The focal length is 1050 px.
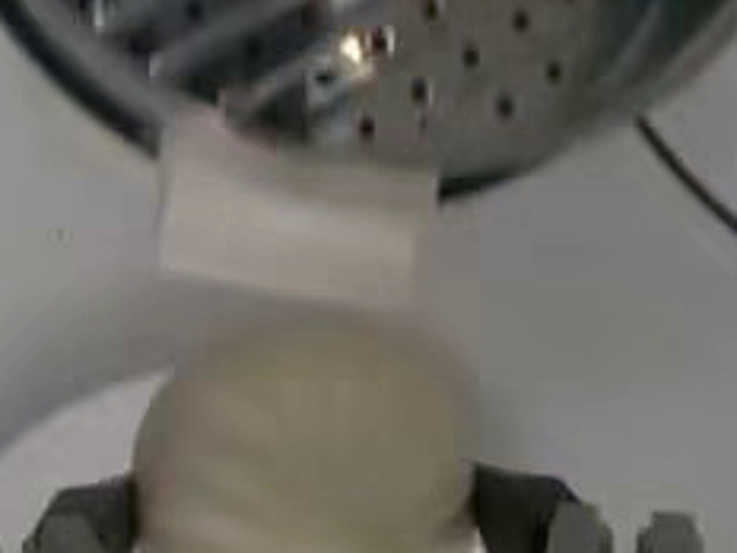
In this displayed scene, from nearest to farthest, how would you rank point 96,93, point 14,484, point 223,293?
point 96,93 → point 14,484 → point 223,293

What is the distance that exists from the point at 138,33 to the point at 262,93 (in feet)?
0.157

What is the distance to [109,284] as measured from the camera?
1.621 feet

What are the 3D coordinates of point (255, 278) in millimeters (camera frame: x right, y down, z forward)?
(-35, 1, 320)

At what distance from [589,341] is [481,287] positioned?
0.064 meters

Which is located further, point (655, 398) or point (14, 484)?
point (655, 398)

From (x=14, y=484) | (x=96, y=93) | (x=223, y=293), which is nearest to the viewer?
(x=96, y=93)

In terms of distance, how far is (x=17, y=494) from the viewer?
452 mm

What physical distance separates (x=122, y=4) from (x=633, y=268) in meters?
0.316

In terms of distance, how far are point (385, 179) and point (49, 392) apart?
24.8 cm

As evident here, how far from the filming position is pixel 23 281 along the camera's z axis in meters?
0.484

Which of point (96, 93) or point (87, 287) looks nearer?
point (96, 93)

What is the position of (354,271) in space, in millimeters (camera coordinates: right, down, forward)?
(-5, -1, 325)

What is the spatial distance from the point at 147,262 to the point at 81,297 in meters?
0.036

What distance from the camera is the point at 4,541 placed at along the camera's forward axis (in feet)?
1.487

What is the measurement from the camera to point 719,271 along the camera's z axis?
22.54 inches

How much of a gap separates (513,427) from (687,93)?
0.673 ft

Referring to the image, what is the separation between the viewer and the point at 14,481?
0.452 m

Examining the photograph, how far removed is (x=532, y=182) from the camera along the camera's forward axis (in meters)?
0.552

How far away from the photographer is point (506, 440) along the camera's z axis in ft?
1.756

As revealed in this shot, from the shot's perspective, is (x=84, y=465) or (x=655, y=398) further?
(x=655, y=398)

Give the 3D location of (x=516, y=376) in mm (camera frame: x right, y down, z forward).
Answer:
(74, 51, 540)

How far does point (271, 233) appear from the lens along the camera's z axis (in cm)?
31.8
